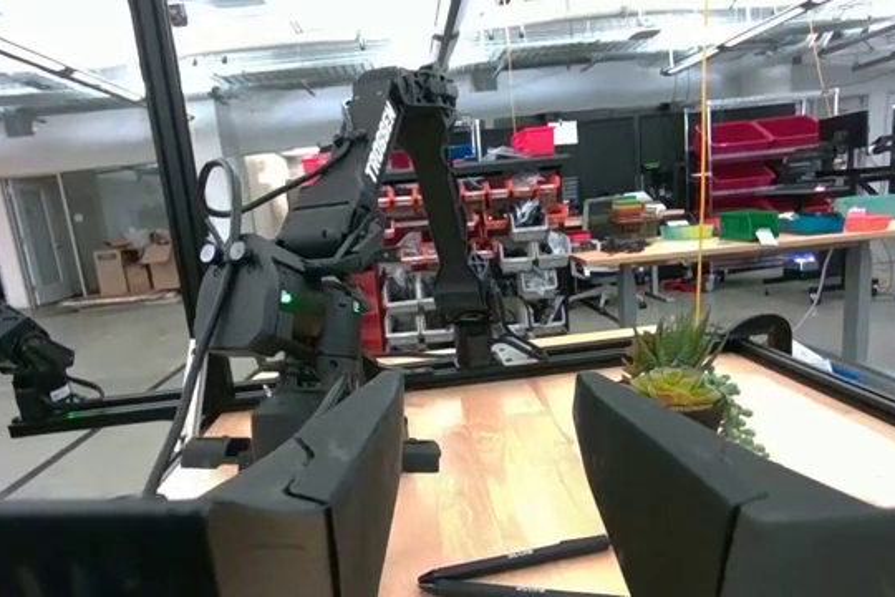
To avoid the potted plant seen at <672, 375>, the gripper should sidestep left.
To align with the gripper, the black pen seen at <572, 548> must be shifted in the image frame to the left.
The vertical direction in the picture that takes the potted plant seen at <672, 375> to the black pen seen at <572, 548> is down.
